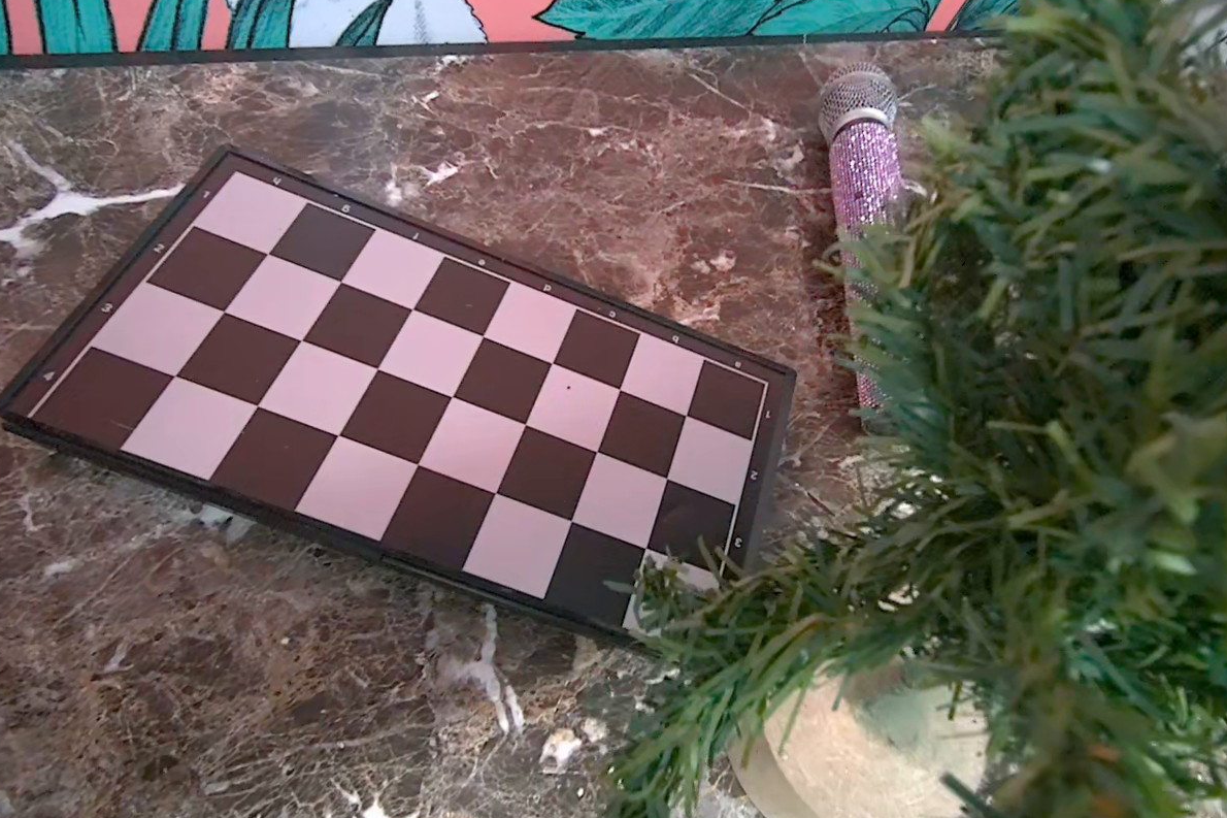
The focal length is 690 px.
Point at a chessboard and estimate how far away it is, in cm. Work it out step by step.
Location: (312, 363)
Endpoints: (103, 283), (757, 521)
Apparent span = √((757 - 103)² + (521 - 283)²) = 696 px
Actual span ≈ 27.6 cm
Depth = focal length · actual span / apparent span = 690 · 27.6 / 696 = 27.4 cm
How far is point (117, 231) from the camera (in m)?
0.32
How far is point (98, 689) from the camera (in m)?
0.24
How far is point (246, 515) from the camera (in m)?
0.26
